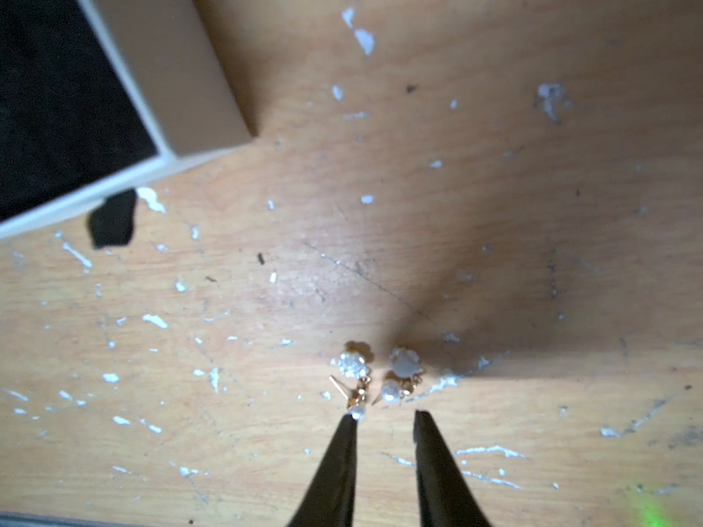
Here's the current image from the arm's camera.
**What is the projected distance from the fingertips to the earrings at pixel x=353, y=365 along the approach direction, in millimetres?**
18 mm or so.

